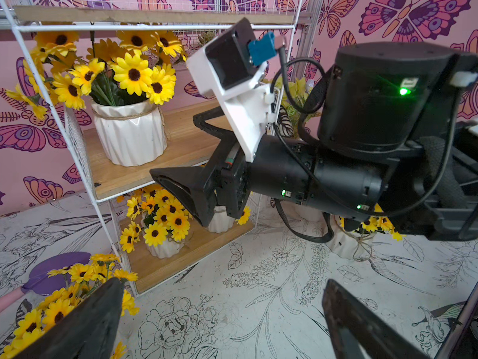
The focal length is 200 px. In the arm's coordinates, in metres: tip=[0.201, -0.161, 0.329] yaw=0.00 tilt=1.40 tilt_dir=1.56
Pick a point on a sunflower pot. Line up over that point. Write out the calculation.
Sunflower pot: pixel (129, 126)
Spot straight below the gripper: below the picture
Offset right in the picture ≈ -0.116 m
Offset up in the picture ≈ 0.192 m
Picture right, in the arm's axes = (cos(yaw), sin(yaw)) = (cos(0.00), sin(0.00)) = (1.000, 0.000)
Picture up, in the arm's axes = (-sin(yaw), cos(yaw)) = (0.000, 1.000)
Move = offset right × picture right + offset up × picture up = -0.116 × (1.000, 0.000) + 0.192 × (0.000, 1.000) = (-0.116, 0.192) m
Target = tip + move = (0.201, -0.161) + (-0.116, 0.192) = (0.085, 0.031) m
Distance to move = √((-0.116)² + 0.192²) = 0.224 m
Lined up to begin with (within 0.02 m)? 0.224 ≥ 0.02, so no
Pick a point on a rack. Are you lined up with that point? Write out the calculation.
Rack: pixel (189, 18)
Spot straight below the gripper: below the picture
Offset right in the picture ≈ -0.036 m
Offset up in the picture ≈ 0.204 m
Picture right, in the arm's axes = (cos(yaw), sin(yaw)) = (cos(0.00), sin(0.00)) = (1.000, 0.000)
Picture up, in the arm's axes = (-sin(yaw), cos(yaw)) = (0.000, 1.000)
Move = offset right × picture right + offset up × picture up = -0.036 × (1.000, 0.000) + 0.204 × (0.000, 1.000) = (-0.036, 0.204) m
Target = tip + move = (0.201, -0.161) + (-0.036, 0.204) = (0.165, 0.043) m
Distance to move = √((-0.036)² + 0.204²) = 0.207 m
Lined up (within 0.02 m)? 0.207 ≥ 0.02, so no
